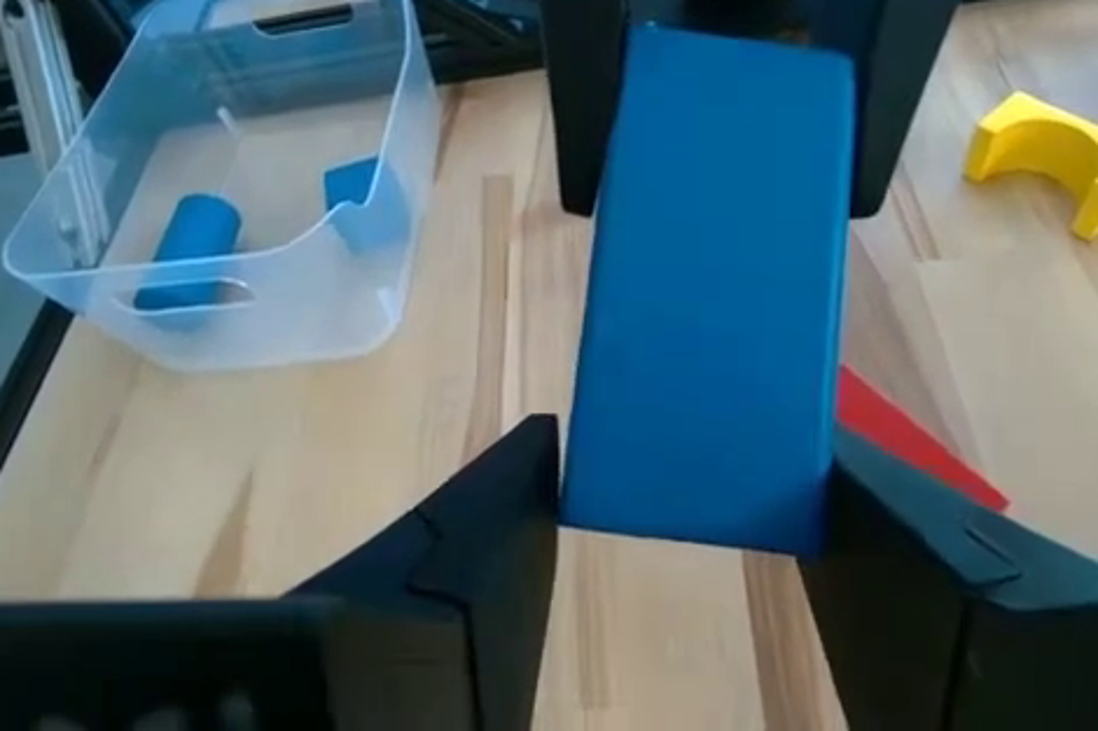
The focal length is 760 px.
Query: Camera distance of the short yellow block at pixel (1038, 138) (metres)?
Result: 0.321 m
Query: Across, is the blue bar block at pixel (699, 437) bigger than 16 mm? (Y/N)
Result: Y
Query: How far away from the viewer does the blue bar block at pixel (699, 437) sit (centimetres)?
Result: 8.6 cm
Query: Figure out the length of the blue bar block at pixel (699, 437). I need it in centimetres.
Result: 6.1 cm
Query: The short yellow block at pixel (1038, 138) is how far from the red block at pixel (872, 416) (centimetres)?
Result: 15.3 cm
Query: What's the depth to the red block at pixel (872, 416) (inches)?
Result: 10.5 in
